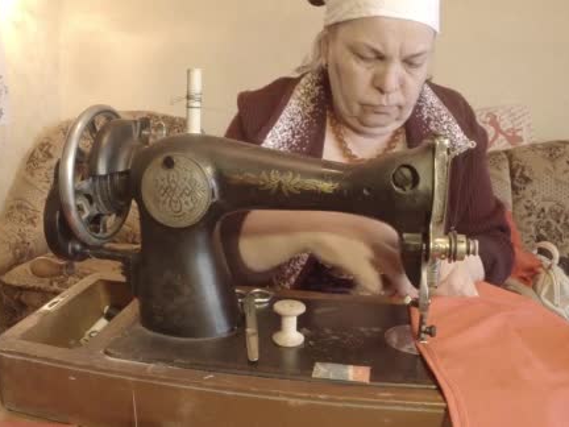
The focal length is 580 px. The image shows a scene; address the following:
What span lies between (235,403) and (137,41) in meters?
2.79

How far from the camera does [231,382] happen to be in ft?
2.36

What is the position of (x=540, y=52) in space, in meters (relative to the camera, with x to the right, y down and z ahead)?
(1.23, -0.78, 2.79)

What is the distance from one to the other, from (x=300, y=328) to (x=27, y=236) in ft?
6.66

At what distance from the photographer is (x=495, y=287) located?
1.04 m

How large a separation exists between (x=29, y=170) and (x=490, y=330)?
253cm

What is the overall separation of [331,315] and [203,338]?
8.2 inches

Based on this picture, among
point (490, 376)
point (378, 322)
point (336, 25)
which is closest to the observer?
point (490, 376)

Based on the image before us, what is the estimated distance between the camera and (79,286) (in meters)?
1.01

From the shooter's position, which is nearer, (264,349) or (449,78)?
(264,349)

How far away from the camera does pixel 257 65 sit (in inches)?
119

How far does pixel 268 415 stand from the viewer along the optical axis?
706 mm

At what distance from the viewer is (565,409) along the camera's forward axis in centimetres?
69

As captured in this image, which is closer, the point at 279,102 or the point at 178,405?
the point at 178,405

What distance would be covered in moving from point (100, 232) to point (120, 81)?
2.57 m

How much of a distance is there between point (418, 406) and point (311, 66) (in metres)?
0.83

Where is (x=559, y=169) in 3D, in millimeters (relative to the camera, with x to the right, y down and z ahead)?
(1213, -195, 2572)

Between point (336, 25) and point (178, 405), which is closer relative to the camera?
point (178, 405)

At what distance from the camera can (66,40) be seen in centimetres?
322

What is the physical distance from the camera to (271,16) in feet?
9.63

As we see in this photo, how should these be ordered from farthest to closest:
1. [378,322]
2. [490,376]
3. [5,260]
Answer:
1. [5,260]
2. [378,322]
3. [490,376]

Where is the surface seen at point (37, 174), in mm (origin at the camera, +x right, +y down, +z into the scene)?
(-1186, -187, 2772)

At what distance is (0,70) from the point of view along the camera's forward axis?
263 centimetres
